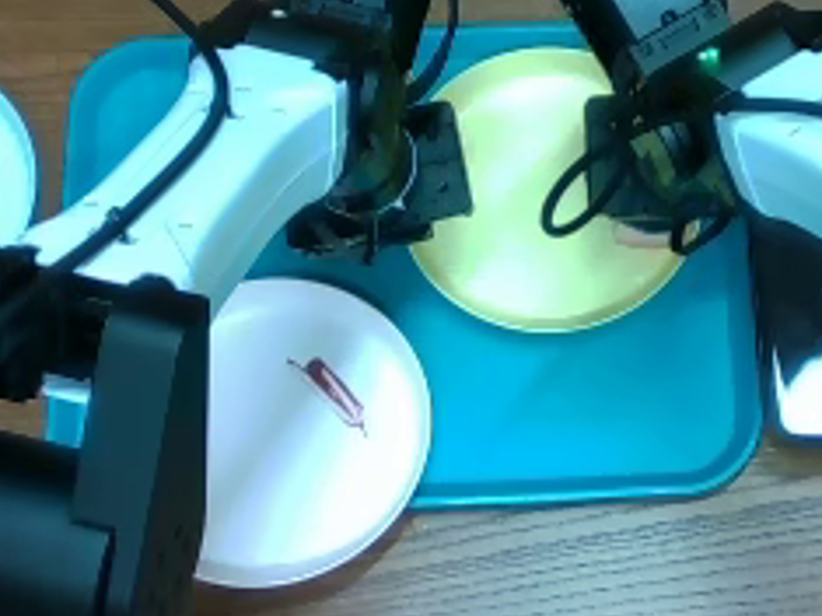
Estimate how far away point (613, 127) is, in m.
0.87
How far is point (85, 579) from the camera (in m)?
0.50
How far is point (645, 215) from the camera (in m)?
0.86
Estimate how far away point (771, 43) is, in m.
0.68
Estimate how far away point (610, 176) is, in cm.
86.3
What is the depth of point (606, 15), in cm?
76.7
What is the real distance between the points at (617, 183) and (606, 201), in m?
0.01
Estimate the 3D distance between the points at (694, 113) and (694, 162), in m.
0.03
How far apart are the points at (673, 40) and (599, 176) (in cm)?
13.4
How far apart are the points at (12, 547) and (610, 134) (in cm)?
44.7
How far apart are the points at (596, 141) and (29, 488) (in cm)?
42.8
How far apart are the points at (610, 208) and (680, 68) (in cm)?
17.8
